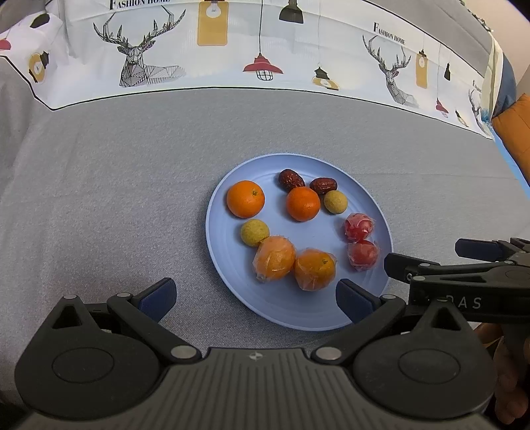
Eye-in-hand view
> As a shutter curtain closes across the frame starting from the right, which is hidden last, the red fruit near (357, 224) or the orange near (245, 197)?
The orange
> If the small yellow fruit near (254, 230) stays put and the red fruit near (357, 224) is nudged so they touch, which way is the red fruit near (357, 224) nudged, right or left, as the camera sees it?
Left
